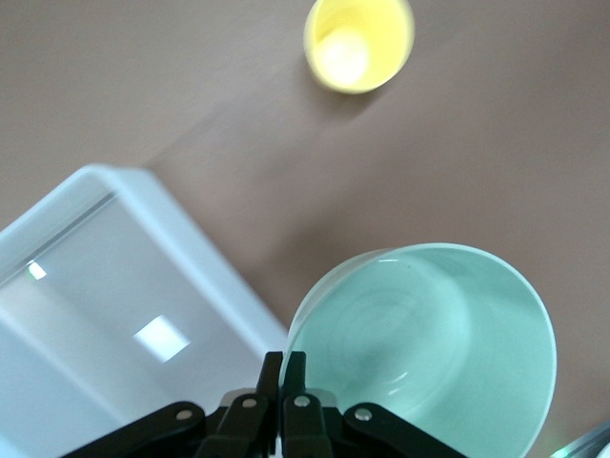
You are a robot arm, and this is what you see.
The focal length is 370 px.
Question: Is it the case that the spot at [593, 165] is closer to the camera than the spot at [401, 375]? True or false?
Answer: false

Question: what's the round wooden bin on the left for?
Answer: it's rectangular and looks plastic, not round or wooden

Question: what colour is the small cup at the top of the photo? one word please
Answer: yellow

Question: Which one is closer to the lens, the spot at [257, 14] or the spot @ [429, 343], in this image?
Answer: The nearer one is the spot @ [429, 343].

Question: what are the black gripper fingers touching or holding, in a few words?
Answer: the rim of a cup

